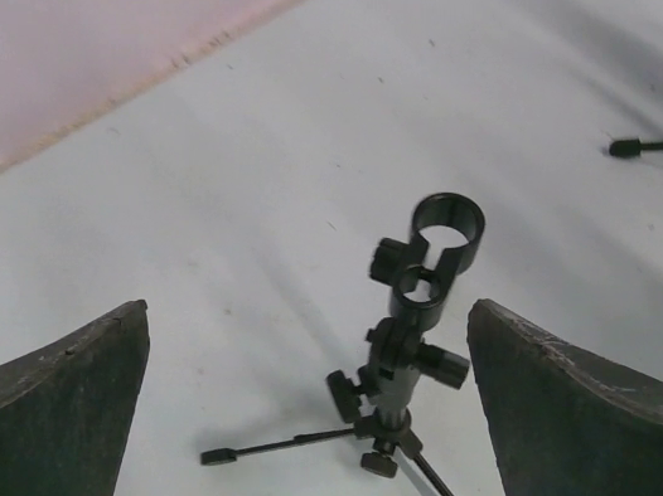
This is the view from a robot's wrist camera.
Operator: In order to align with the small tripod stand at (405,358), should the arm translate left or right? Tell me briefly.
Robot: My answer: right.
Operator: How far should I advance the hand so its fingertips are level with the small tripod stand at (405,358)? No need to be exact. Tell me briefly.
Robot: 1 cm in the pointing direction.
